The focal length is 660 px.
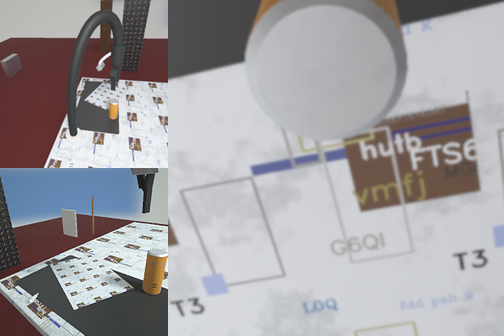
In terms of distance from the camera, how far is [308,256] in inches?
16.69

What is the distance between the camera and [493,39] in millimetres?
348

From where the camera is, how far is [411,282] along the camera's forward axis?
1.426 feet

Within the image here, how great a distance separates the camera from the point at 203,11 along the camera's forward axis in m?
0.339
